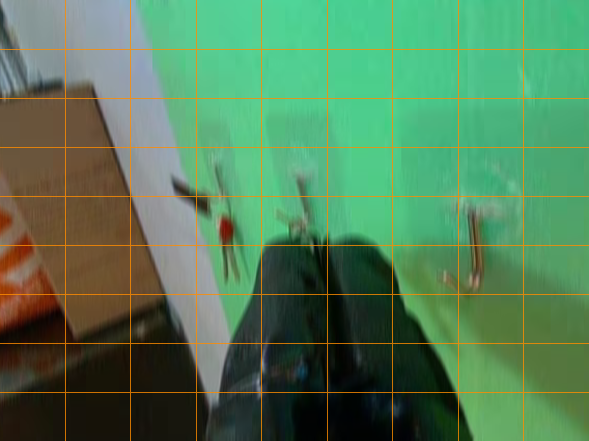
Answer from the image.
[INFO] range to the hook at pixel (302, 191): 8.0 inches.
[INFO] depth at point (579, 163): 3.8 inches.
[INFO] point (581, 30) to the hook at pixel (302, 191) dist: 5.2 inches.
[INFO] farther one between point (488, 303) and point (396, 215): Point (396, 215).
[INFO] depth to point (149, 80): 14.7 inches.
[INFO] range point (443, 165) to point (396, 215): 1.2 inches.
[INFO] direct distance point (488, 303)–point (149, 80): 13.6 inches.
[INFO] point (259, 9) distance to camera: 7.2 inches.
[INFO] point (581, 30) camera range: 3.4 inches.
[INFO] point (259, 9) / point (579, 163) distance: 5.6 inches.
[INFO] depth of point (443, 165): 5.0 inches.
